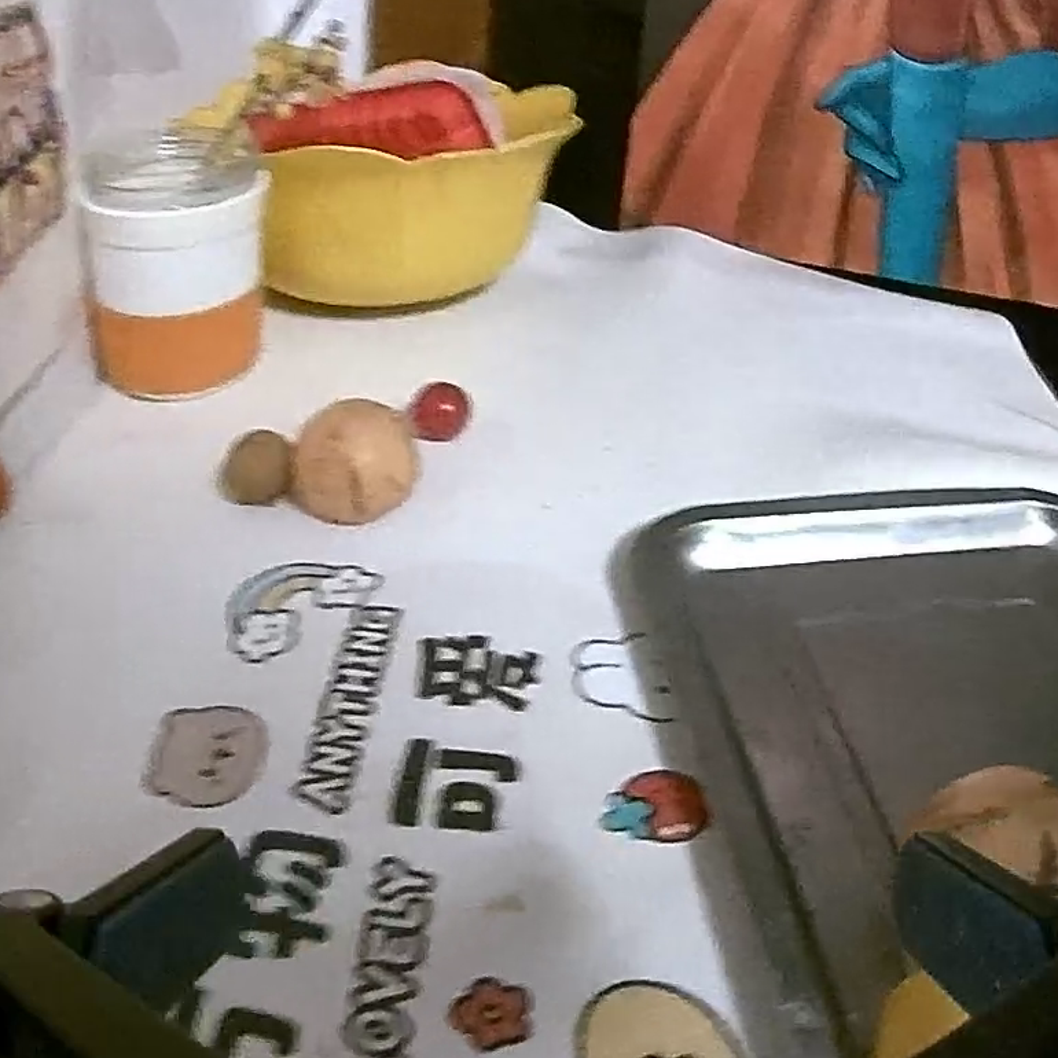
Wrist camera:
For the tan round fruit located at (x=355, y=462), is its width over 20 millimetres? yes
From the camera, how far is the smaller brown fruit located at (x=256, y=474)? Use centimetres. I'd estimate 35.6 centimetres.
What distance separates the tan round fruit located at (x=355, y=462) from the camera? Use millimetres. I'd estimate 344 millimetres.
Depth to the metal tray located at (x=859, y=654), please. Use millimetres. Close to 326 millimetres.
